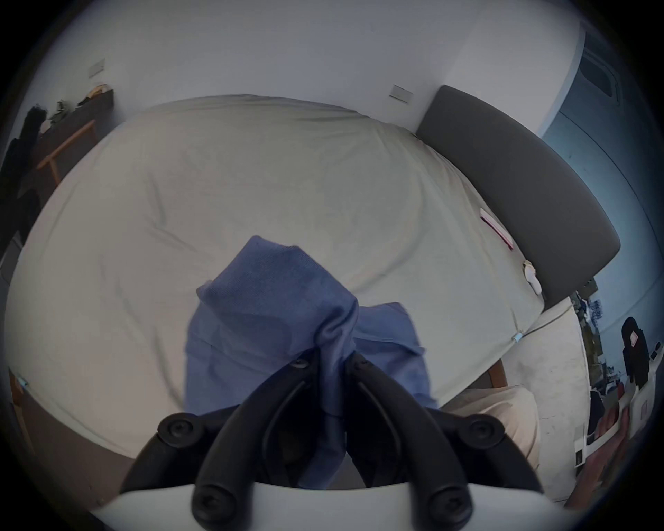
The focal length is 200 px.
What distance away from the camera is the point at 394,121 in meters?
1.171

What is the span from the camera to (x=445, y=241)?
443 millimetres

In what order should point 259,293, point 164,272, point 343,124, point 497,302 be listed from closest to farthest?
point 259,293 < point 164,272 < point 497,302 < point 343,124

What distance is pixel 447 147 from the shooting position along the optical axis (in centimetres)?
98.8

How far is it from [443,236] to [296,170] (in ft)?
1.323

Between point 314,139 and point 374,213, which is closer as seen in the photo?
point 374,213

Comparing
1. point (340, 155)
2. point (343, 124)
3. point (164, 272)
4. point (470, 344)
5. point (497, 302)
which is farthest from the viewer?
point (343, 124)

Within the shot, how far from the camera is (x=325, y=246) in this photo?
12.49 inches

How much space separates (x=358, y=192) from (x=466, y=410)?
530 millimetres

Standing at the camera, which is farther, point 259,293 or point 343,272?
point 343,272

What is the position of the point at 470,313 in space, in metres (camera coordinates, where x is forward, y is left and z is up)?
(0.338, -0.289, -0.098)

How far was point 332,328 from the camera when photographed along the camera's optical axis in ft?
0.359

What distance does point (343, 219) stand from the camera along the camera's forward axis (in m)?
0.368

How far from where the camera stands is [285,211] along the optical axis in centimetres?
33.7

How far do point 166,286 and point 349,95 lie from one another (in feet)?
4.638

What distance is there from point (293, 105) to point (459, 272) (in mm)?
1076

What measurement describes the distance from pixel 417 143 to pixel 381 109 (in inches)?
15.33

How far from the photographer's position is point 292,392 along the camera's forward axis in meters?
0.064

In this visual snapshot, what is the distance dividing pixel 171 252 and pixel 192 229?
53 millimetres

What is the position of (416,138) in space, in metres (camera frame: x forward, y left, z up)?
(1.131, -0.603, 0.912)

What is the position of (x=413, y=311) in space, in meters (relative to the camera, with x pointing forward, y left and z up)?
(0.297, -0.131, -0.074)

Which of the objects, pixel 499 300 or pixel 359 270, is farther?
pixel 499 300

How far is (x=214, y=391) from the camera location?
14.7 cm
